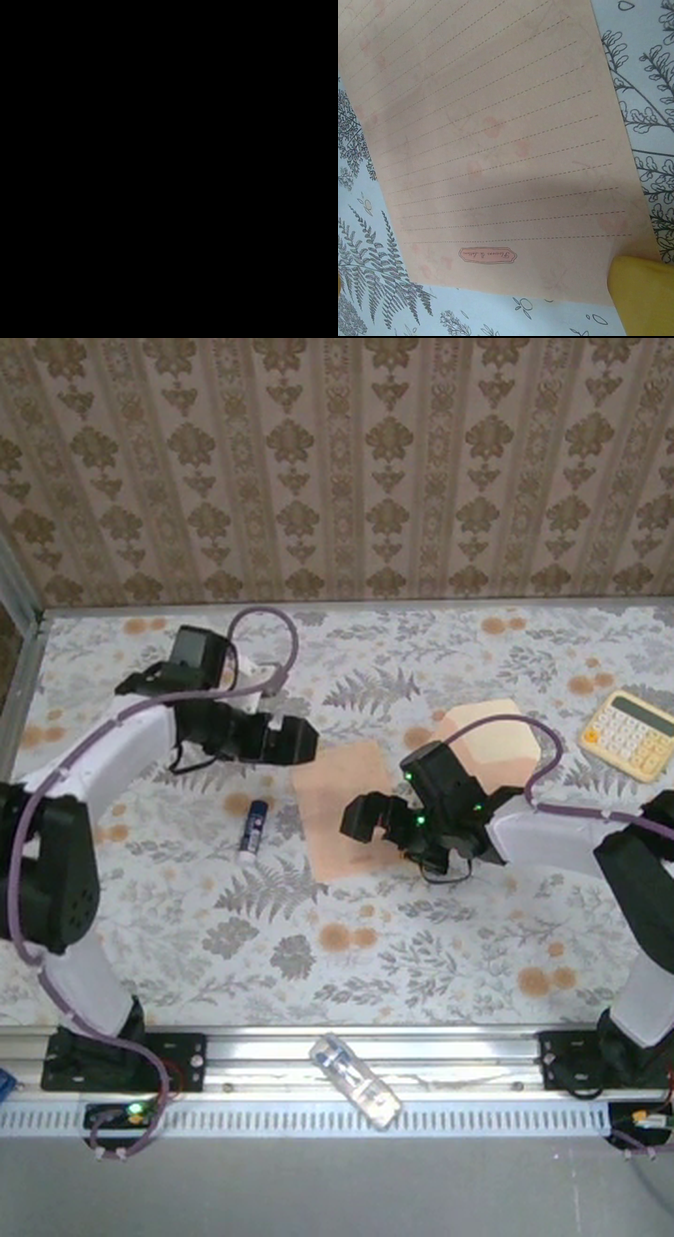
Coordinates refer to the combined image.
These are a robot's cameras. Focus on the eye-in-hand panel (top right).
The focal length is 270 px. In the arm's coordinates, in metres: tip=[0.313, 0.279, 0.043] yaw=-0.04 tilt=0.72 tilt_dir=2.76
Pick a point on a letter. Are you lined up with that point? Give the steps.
Letter: at (484, 126)
Where the gripper would land if lowered straight down: (517, 240)
Offset right in the picture ≈ -0.015 m
Offset up in the picture ≈ 0.046 m
Picture right, in the arm's axes = (cos(yaw), sin(yaw)) = (cos(-0.04), sin(-0.04)) = (0.999, -0.040)
Picture up, in the arm's axes = (-sin(yaw), cos(yaw)) = (0.040, 0.999)
Move = offset right · picture right + offset up · picture up = -0.015 · (0.999, -0.040) + 0.046 · (0.040, 0.999) = (-0.013, 0.047) m
New position = tip + move = (0.313, 0.279) + (-0.013, 0.047) = (0.300, 0.326) m
Length of the move = √((-0.013)² + 0.047²) = 0.049 m
Lined up (within 0.02 m)? 0.049 ≥ 0.02, so no
